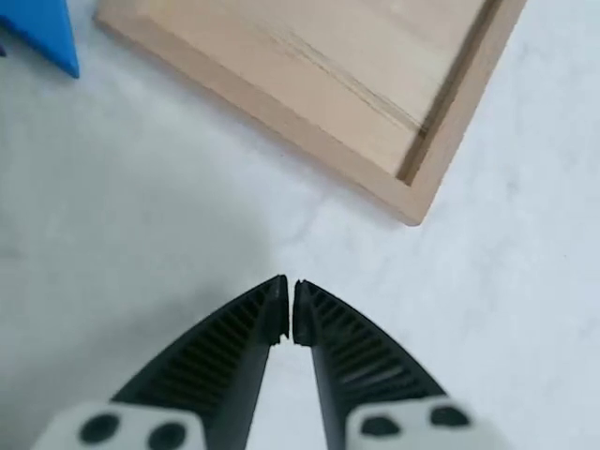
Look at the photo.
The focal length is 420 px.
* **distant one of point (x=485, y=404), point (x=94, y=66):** point (x=485, y=404)
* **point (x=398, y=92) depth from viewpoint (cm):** 16
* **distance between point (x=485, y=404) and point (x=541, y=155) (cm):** 11
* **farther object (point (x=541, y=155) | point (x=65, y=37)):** point (x=541, y=155)
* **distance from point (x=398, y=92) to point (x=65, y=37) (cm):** 11
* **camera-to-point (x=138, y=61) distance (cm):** 13
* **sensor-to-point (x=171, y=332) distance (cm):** 13
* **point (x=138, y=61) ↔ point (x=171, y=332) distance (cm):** 8
